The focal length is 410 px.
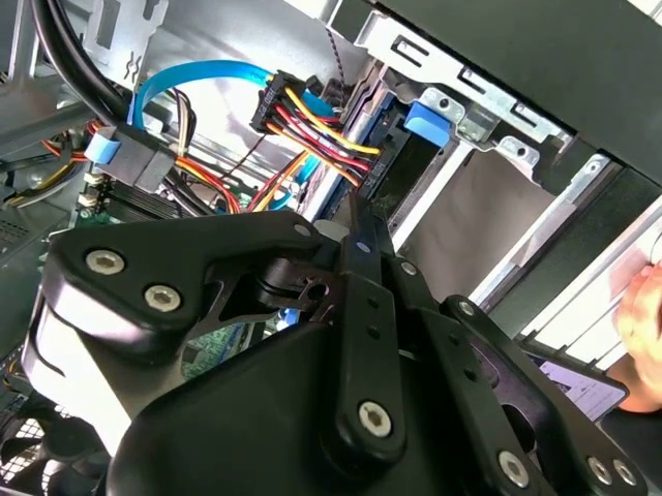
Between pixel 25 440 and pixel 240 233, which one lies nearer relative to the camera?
pixel 240 233

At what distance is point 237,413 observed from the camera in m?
0.06

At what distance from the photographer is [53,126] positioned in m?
0.23

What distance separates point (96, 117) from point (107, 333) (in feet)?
0.84

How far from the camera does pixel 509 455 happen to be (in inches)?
2.63

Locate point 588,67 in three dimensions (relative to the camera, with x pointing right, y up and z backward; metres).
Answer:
(0.081, 0.056, -0.126)

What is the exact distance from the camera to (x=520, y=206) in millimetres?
204

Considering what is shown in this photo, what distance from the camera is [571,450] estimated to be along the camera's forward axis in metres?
0.08

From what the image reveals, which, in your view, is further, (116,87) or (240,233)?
(116,87)

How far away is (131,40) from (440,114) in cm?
18.6

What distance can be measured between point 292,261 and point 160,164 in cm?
4.5

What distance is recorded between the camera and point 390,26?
126mm

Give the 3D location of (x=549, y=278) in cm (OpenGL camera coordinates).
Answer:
(8.8, -1.3, -16.2)

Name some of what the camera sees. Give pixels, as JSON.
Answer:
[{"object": "blue flat cable", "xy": [198, 78]}]

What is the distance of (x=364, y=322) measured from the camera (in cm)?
8.5

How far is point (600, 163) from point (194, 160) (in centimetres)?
27.7

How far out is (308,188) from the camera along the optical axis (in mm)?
240

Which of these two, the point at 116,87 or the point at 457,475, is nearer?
the point at 457,475
